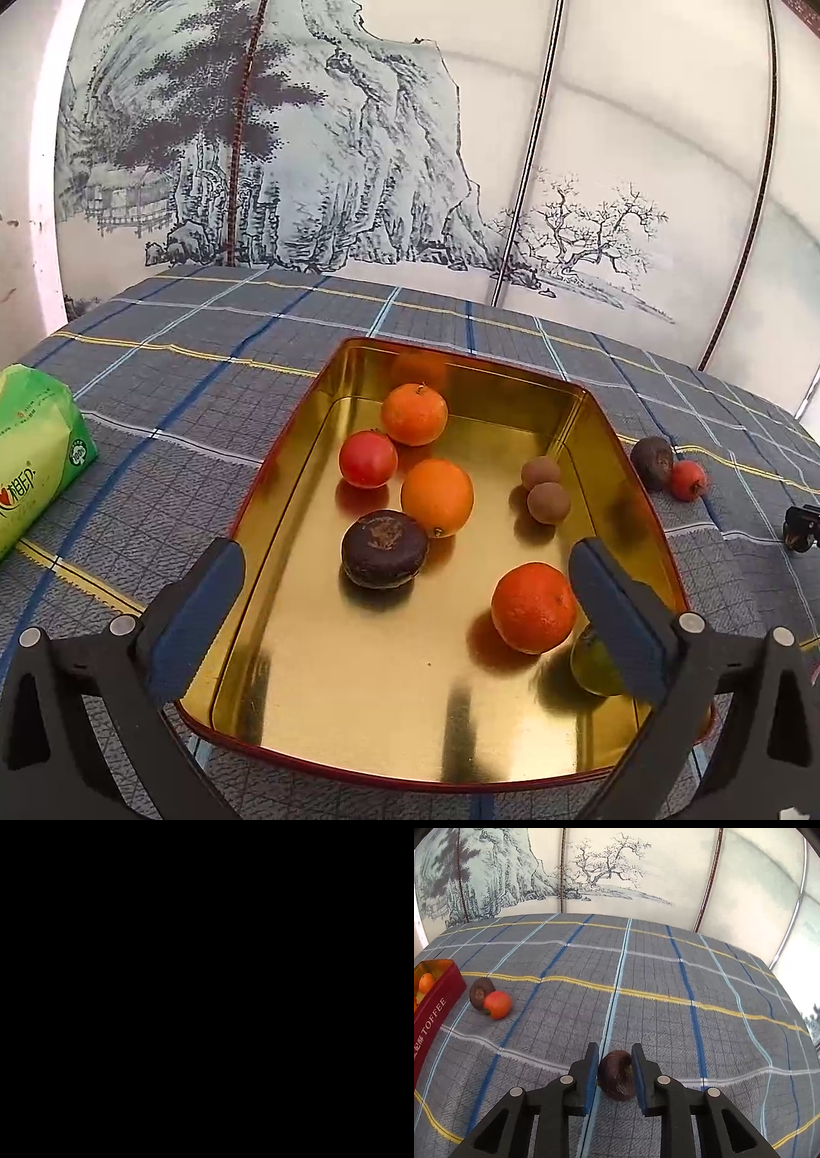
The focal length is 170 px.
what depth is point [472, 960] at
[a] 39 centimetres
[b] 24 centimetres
b
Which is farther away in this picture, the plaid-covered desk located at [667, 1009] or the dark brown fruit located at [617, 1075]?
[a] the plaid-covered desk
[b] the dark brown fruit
a
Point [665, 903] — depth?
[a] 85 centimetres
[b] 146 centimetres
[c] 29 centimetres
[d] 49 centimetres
d
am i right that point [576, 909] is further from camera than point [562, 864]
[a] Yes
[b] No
a
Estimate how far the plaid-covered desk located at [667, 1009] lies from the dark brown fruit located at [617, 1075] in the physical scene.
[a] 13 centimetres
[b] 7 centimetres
a
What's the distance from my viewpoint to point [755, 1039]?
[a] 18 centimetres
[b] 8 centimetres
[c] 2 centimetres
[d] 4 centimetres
a
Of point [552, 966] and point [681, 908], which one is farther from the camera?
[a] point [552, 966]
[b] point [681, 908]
b
